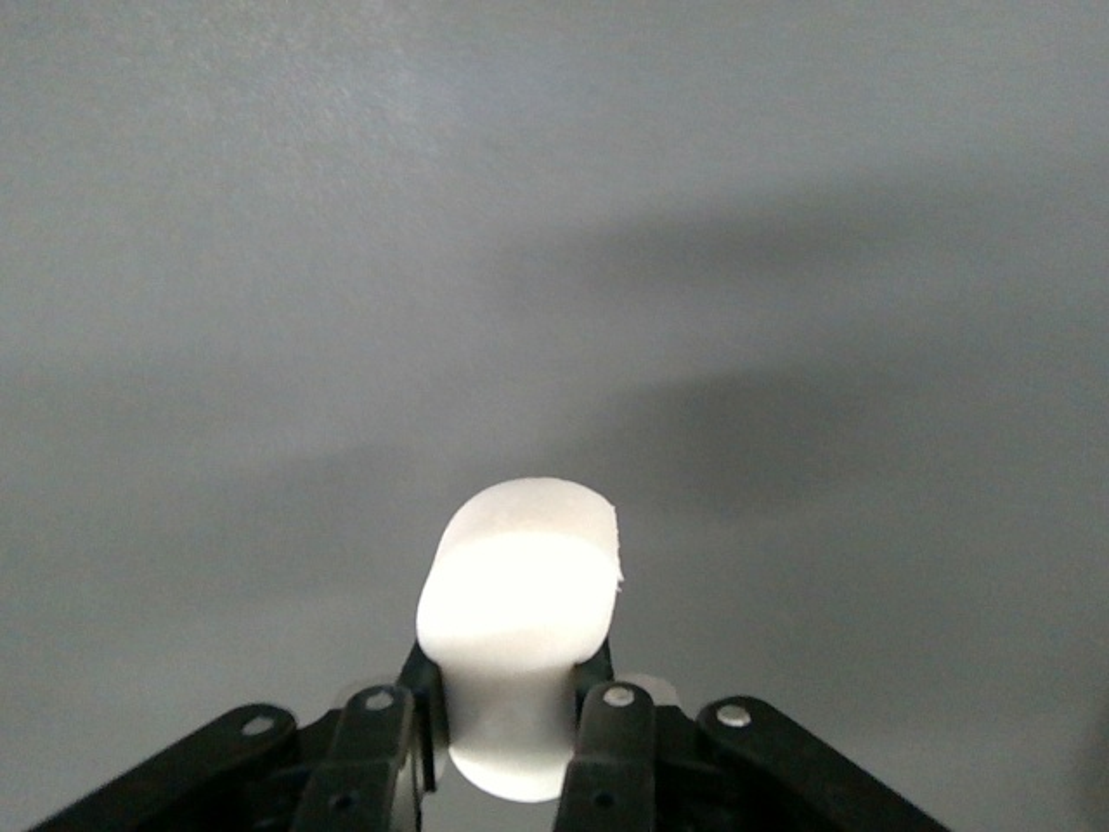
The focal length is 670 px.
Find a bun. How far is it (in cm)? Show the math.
Location: (517, 614)
Edge pixels: (465, 778), (555, 479)
Size in pixels = sqrt((555 - 465)^2 + (778 - 479)^2) = 312 px
Actual size: about 6.7 cm
Depth = focal length * actual size / size in pixels = 670 * 6.7 / 312 = 14.4 cm
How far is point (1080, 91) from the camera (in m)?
0.23
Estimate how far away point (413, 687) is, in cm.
12.7
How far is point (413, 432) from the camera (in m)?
0.28
